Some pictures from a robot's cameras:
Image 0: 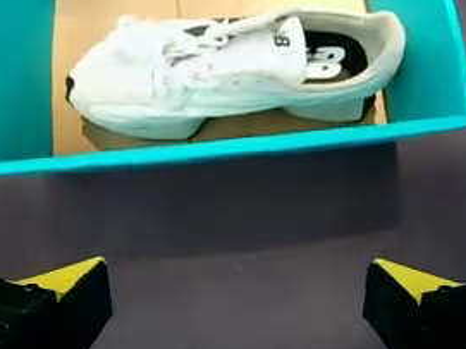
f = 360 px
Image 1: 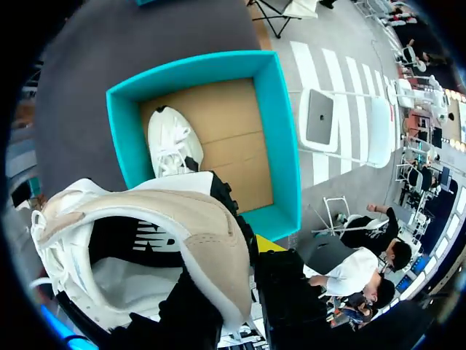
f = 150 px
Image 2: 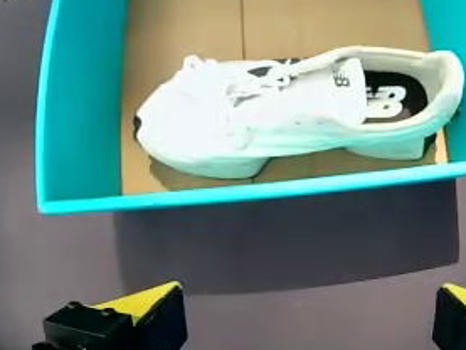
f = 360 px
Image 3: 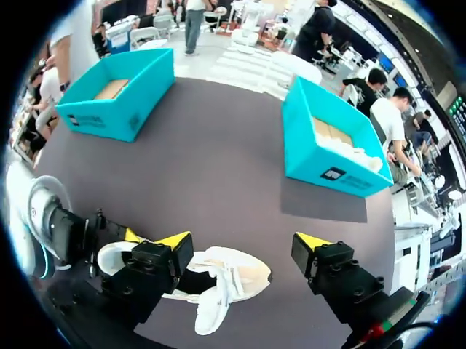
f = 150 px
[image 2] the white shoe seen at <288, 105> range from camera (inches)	10
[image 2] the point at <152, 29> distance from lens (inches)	15
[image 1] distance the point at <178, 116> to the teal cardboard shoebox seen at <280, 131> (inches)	8
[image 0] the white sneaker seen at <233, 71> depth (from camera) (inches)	10
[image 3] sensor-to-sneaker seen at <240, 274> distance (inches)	8
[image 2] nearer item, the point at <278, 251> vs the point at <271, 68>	point at <271, 68>
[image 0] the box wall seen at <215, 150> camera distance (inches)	8
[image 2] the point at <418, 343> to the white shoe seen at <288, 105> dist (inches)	11
